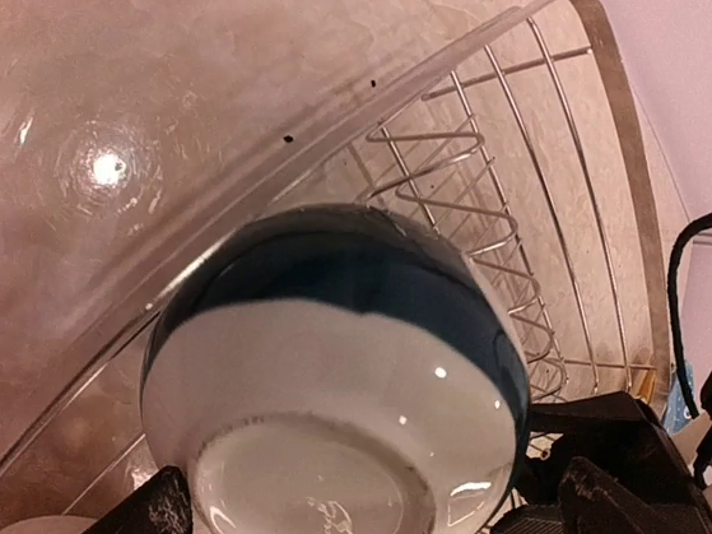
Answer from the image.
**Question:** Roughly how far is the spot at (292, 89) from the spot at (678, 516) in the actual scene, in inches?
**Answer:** Around 9.5 inches.

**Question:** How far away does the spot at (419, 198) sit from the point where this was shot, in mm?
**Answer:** Around 254 millimeters.

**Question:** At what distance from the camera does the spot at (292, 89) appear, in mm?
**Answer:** Around 198 millimeters.

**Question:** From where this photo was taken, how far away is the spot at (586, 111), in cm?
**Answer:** Around 38.1 centimeters.

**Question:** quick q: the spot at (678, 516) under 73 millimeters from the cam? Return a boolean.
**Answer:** False

